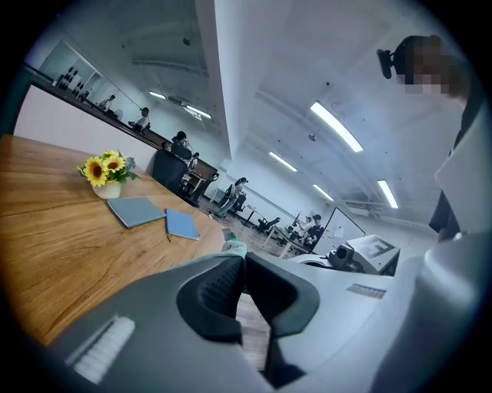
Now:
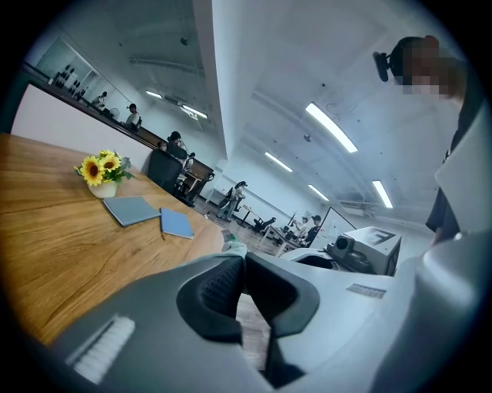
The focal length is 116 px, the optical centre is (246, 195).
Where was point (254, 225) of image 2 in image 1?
[258, 225]
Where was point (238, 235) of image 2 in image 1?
[242, 235]
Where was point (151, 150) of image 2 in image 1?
[155, 150]
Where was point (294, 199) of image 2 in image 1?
[299, 199]
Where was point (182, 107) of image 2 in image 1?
[186, 108]
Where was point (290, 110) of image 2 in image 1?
[295, 109]
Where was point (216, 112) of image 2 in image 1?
[220, 112]
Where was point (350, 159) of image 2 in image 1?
[355, 158]
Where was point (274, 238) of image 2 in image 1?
[278, 238]
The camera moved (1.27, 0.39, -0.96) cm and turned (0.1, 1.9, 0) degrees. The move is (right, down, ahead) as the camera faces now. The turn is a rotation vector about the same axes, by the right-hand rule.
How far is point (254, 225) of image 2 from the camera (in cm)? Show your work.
In image 1: (258, 225)
Lens distortion: small
Without the rotation = (258, 225) rotated by (-0.1, -1.9, 0) degrees = (254, 225)
Shift in x = 254 - 254 = 0 px, too small to triangulate
Depth by eye: about 506.0 cm
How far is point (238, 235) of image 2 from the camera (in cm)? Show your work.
In image 1: (242, 235)
Lens distortion: small
Without the rotation = (242, 235) rotated by (-0.1, -1.9, 0) degrees = (238, 235)
Shift in x = 238 - 238 = 0 px, too small to triangulate
Depth by eye: about 345.4 cm
